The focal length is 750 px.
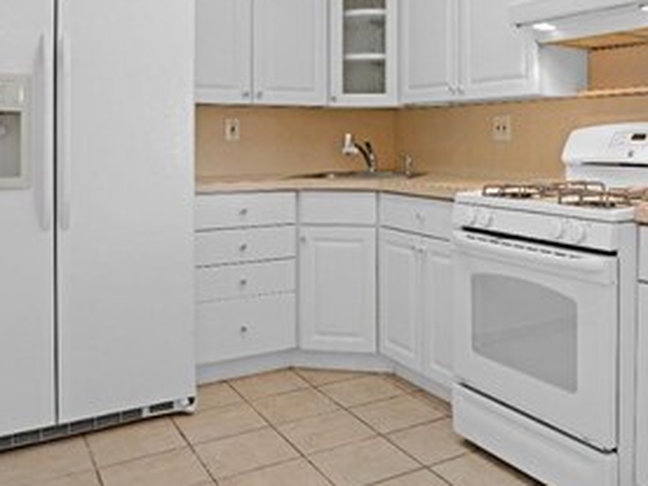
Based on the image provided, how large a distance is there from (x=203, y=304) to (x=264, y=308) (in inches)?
11.0

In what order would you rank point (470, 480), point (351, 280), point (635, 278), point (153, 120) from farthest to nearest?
point (351, 280) → point (153, 120) → point (470, 480) → point (635, 278)

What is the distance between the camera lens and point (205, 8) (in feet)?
12.1

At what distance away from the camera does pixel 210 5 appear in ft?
12.2

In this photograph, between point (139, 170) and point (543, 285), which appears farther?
point (139, 170)

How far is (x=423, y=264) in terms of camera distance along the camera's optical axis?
3.24 metres

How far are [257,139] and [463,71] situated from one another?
133cm

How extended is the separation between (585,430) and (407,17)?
7.87 feet

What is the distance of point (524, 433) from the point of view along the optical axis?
245 cm

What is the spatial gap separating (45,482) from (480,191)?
5.73 feet

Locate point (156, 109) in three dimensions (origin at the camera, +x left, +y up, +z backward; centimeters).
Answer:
(64, 54, -305)

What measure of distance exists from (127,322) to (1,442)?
1.84ft

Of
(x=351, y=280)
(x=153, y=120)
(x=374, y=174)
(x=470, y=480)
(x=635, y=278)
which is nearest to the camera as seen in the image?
(x=635, y=278)

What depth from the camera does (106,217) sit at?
9.99 ft

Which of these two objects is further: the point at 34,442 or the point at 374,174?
the point at 374,174

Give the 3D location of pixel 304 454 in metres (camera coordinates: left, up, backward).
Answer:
(0.05, -0.74, -2.83)

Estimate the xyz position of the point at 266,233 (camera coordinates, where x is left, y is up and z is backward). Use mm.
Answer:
(247, 57, -3601)

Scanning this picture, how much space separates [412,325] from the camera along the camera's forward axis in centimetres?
333

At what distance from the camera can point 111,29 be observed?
295cm

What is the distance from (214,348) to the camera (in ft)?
11.8

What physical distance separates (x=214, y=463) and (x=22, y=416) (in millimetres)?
732

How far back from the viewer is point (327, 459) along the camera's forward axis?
2.78 metres

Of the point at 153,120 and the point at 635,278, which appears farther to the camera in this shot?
the point at 153,120
